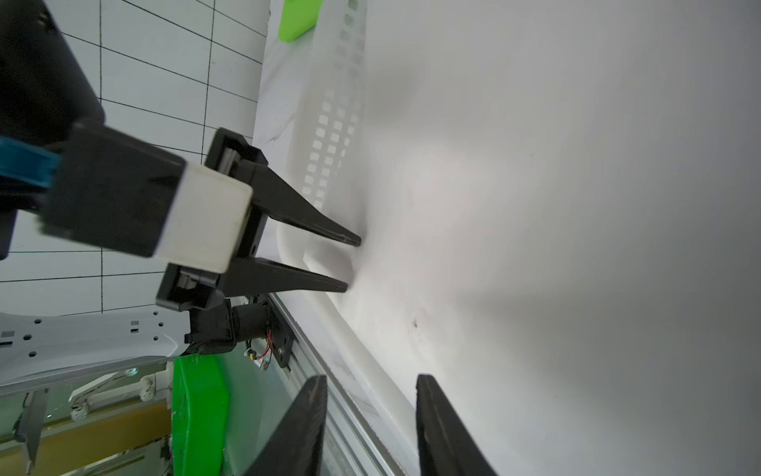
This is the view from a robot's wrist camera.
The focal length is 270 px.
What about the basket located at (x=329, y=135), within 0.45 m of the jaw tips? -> yes
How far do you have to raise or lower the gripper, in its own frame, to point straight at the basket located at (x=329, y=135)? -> up: 0.059 m
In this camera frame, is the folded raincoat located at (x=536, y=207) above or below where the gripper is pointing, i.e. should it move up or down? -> up
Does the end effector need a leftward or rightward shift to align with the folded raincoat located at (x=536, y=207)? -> right
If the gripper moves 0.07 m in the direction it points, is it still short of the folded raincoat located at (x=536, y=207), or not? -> no
